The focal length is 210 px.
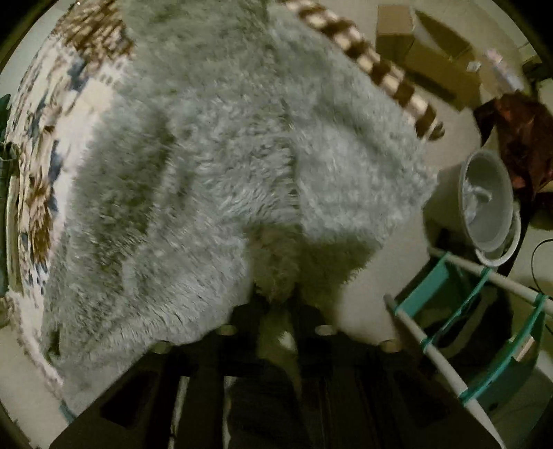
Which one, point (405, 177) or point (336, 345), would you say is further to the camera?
point (405, 177)

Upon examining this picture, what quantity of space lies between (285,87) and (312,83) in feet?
0.060

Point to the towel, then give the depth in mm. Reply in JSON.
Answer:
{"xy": [214, 155], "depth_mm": 122}

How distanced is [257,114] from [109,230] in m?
0.134

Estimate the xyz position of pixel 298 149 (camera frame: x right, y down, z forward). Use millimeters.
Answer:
(13, -52, 123)

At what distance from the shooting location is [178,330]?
0.127 meters

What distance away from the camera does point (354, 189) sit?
0.409 feet

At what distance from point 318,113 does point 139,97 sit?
0.132 metres

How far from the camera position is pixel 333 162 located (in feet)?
0.401

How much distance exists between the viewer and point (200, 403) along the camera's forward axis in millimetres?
40

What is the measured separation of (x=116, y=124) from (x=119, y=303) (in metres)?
0.139

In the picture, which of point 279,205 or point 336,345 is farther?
point 279,205

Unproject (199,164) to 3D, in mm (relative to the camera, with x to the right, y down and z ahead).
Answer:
(-49, -44, 123)

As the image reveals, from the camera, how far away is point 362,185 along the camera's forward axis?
12.5cm

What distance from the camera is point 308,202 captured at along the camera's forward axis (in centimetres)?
12.6

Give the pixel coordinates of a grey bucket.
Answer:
[488, 204]

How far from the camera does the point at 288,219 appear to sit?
0.421 feet

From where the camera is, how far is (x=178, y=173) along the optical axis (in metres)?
0.123
